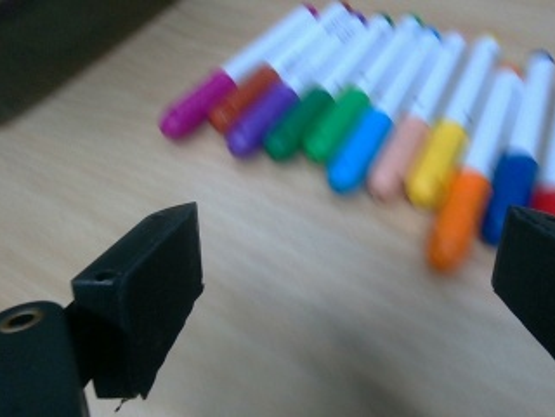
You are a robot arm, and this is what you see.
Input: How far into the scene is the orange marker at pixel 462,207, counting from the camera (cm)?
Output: 14.6cm from the camera.
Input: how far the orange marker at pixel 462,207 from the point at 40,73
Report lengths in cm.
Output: Estimated: 25.9cm.
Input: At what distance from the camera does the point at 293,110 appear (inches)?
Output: Around 7.4in.
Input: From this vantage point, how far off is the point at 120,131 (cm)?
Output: Close to 21.2cm.
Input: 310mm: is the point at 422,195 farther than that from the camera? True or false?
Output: false
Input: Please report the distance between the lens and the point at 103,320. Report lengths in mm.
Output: 64mm from the camera.
